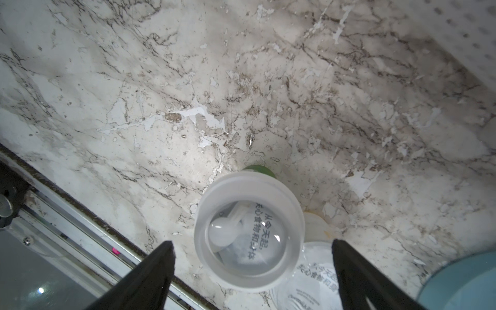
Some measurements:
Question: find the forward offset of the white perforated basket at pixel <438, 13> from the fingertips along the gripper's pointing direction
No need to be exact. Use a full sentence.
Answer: Along the tool axis, the white perforated basket at pixel <438, 13> sits beyond the tool tip by 10 centimetres.

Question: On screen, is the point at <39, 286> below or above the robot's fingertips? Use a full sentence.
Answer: In the image, the point at <39, 286> is below the robot's fingertips.

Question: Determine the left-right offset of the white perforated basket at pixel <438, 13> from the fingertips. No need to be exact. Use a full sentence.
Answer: The side offset from the fingertips to the white perforated basket at pixel <438, 13> works out to 14 centimetres right.

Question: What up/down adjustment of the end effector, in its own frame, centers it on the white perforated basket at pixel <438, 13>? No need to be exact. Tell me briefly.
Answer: It's 12 centimetres up.

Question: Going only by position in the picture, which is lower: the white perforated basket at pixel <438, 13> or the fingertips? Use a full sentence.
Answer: In the picture, the fingertips appear lower than the white perforated basket at pixel <438, 13>.

